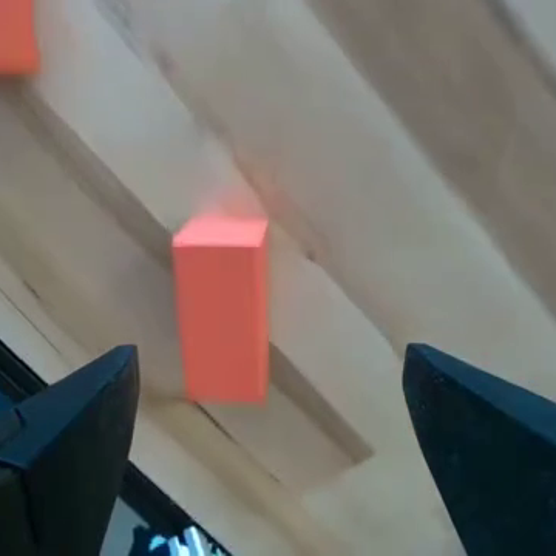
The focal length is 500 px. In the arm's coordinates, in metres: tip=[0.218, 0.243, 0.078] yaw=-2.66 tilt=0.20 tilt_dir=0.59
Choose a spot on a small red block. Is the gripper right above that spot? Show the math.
Small red block: at (220, 309)
Where the gripper would land: (303, 245)
Error right in the picture ~ -0.025 m
Error up in the picture ~ -0.014 m
Picture right, in the arm's axes = (cos(yaw), sin(yaw)) = (cos(-2.66), sin(-2.66)) = (-0.886, -0.463)
Picture up, in the arm's axes = (-sin(yaw), cos(yaw)) = (0.463, -0.886)
Move = error right * picture right + error up * picture up = -0.025 * (-0.886, -0.463) + (-0.014) * (0.463, -0.886) = (0.016, 0.024) m
New position = tip + move = (0.218, 0.243) + (0.016, 0.024) = (0.234, 0.267) m
Length of the move = sqrt(0.016**2 + 0.024**2) = 0.029 m
Lined up (within 0.02 m)? 0.029 >= 0.02, so no
